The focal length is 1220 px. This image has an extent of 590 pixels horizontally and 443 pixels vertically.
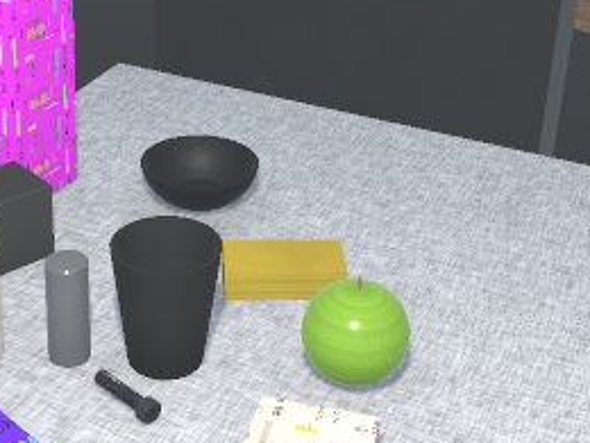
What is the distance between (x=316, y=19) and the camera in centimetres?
214.5

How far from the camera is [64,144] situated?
3.263 ft

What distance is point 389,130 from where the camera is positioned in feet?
3.729

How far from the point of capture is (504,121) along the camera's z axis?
82.60 inches

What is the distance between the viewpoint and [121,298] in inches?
30.64

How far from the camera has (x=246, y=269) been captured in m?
0.878

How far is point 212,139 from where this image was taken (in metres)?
1.031
